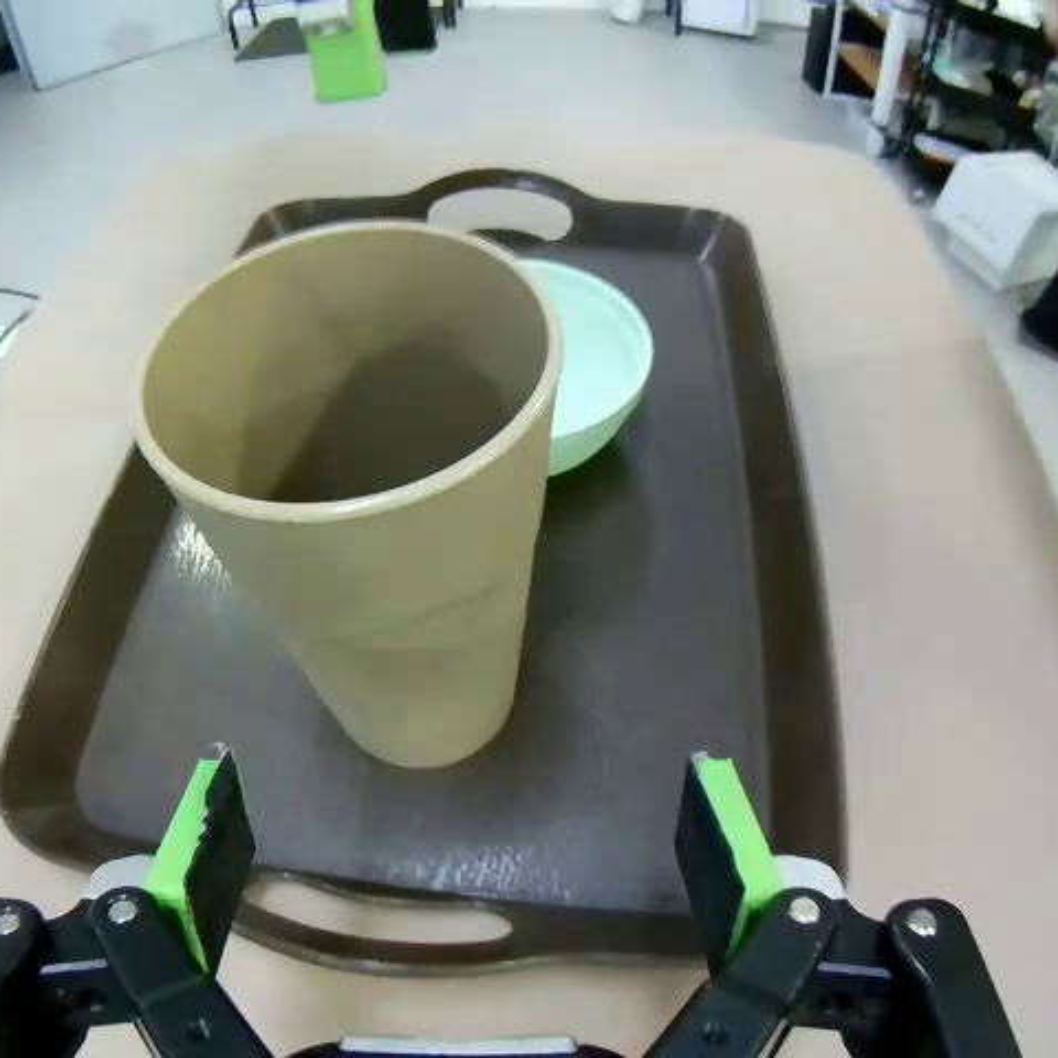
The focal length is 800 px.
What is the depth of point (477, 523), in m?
0.149
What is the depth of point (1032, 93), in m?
1.672
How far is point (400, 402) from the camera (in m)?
0.214
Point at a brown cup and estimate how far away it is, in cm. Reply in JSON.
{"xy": [358, 472], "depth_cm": 23.2}
